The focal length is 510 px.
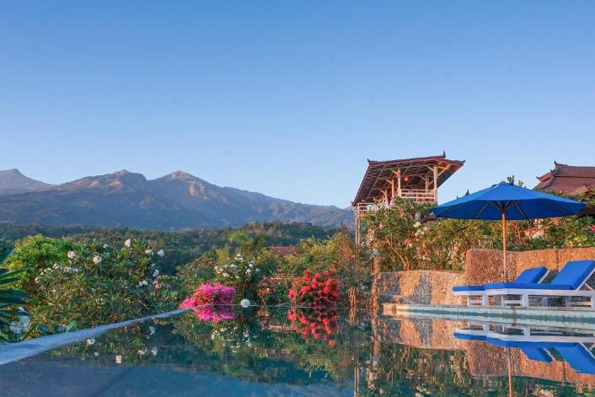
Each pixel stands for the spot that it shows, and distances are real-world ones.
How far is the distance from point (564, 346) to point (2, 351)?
5.28 meters

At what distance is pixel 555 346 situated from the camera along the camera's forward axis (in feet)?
17.5

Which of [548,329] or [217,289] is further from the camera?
[217,289]

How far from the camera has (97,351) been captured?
4.35 metres

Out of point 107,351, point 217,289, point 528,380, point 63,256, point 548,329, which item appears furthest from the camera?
point 63,256

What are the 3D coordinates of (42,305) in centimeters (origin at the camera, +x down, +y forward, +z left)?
(181, 839, 432)

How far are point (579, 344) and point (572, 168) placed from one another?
1083 inches

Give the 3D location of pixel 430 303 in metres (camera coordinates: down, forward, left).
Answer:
(2.59, 12.72, -3.26)

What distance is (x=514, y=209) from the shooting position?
11210 mm

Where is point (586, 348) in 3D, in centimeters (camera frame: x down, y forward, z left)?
(147, 509, -281)

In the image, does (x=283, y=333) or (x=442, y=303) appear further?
(x=442, y=303)

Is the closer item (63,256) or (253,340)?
(253,340)

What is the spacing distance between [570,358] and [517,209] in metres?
7.29

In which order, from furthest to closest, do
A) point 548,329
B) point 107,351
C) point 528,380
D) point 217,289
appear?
point 217,289
point 548,329
point 107,351
point 528,380

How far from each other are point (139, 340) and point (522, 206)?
857 cm

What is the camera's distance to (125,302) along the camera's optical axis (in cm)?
840

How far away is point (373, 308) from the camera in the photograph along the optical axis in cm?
1296

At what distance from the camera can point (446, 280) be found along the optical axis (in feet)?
40.8

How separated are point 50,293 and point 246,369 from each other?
577 cm

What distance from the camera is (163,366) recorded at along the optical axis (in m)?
3.67

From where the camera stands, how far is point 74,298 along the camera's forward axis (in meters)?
7.87

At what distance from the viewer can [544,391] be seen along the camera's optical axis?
2.91 m

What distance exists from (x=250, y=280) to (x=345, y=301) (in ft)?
8.26
